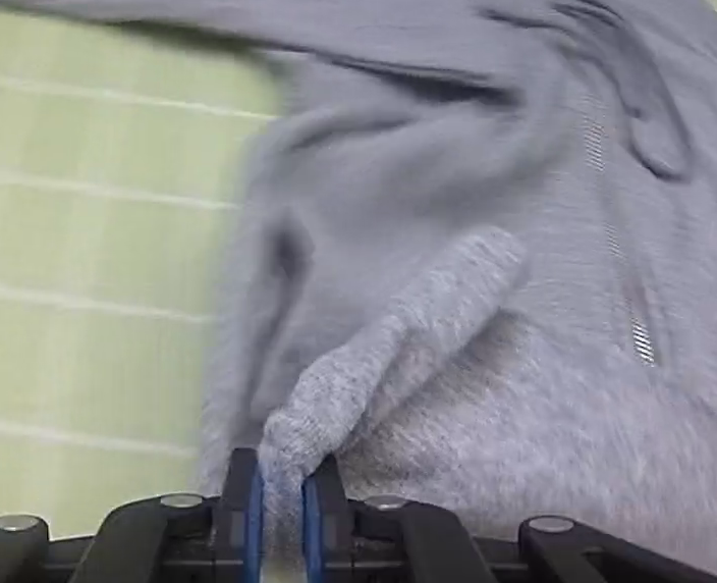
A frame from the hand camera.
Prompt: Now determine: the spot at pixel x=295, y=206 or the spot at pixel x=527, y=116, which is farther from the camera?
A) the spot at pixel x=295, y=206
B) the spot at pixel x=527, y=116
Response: B

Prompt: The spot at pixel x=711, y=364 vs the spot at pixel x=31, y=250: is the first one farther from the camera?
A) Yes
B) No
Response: A

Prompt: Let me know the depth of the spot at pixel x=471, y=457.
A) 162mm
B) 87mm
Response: A

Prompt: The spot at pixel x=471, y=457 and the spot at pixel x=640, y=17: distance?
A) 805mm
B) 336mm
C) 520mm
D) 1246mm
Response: B

